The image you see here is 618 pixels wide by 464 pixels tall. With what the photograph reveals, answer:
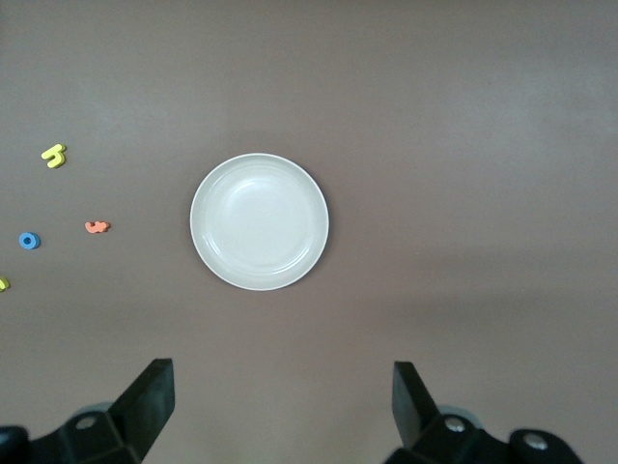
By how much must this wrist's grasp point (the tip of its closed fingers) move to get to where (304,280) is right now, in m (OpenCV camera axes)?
(0.000, 0.012, 0.409)

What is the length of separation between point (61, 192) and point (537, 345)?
0.77 m

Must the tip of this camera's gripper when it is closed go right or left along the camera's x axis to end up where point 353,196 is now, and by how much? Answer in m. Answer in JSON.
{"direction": "right", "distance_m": 0.073}

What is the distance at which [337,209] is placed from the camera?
55.4 centimetres

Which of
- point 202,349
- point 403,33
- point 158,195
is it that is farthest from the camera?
point 202,349

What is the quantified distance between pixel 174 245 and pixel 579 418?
2.322ft

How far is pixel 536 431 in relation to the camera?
99 millimetres

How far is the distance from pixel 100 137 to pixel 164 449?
51.4cm

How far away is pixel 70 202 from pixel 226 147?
0.822ft

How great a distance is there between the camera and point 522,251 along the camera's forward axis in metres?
0.56

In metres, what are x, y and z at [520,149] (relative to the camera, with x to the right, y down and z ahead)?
(0.305, -0.123, 0.541)

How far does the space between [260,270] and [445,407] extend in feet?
1.23

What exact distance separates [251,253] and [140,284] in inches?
7.15

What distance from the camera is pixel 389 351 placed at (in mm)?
589

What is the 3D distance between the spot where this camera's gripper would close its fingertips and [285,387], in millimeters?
477

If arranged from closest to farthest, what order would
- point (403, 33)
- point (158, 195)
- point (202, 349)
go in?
point (403, 33), point (158, 195), point (202, 349)

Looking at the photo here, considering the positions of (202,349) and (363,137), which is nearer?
(363,137)

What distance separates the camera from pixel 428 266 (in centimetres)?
56.8

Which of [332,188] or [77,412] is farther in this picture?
[77,412]

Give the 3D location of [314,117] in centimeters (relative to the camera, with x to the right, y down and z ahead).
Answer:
(0.4, -16.6, 53.3)

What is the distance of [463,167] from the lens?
545 mm

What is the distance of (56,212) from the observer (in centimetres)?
55.6

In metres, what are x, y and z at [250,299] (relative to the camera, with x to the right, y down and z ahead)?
(-0.094, 0.101, 0.578)

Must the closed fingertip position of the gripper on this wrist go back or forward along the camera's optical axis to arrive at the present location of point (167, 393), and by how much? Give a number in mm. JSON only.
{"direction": "back", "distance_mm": 20}

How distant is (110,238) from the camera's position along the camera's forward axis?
0.56 metres

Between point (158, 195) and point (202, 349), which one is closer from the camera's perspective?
point (158, 195)

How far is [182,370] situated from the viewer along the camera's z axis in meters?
0.60
